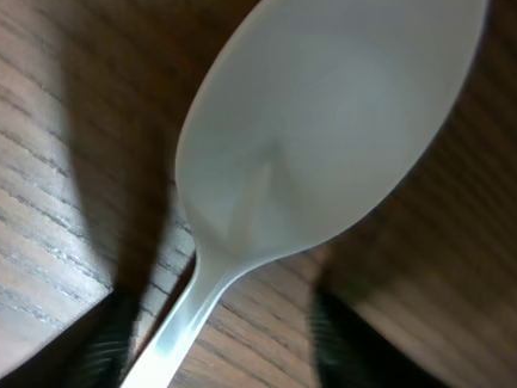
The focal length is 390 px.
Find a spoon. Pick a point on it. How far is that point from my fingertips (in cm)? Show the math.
Where the fingertips would meet: pixel (212, 311), depth: about 9.5 cm
Spoon: pixel (326, 97), depth: about 6.4 cm
Ahead = object depth - fingertip depth = 6.4 - 9.5 = -3.1 cm
Right of the fingertips: about 1.9 cm
Down from the fingertips: about -4.6 cm
Total distance = sqrt(ahead^2 + right^2 + down^2) = sqrt((-3.1)^2 + 1.9^2 + (-4.6)^2) = 5.9 cm
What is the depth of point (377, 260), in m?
0.090
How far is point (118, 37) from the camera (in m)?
0.066
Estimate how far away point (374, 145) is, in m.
0.067
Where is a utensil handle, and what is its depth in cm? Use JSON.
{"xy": [154, 369], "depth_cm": 10.4}
